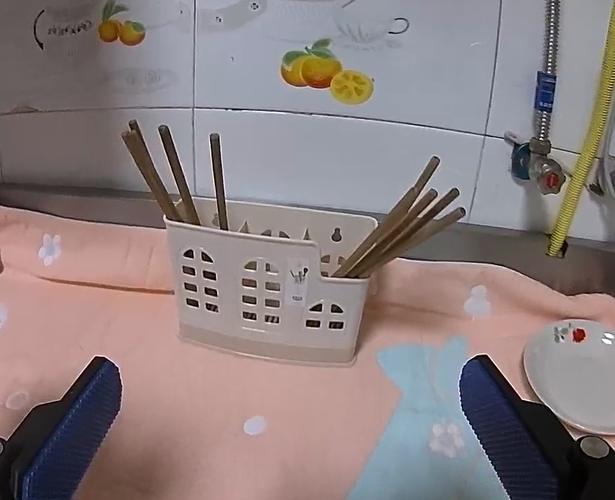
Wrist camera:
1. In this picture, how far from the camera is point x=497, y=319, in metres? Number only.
0.479
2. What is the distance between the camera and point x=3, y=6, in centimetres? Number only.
39.1
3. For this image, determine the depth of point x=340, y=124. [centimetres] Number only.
44.4
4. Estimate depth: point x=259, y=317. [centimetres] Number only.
40.1
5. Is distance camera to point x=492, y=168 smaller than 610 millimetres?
yes
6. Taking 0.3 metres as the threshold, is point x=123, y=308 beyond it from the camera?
yes
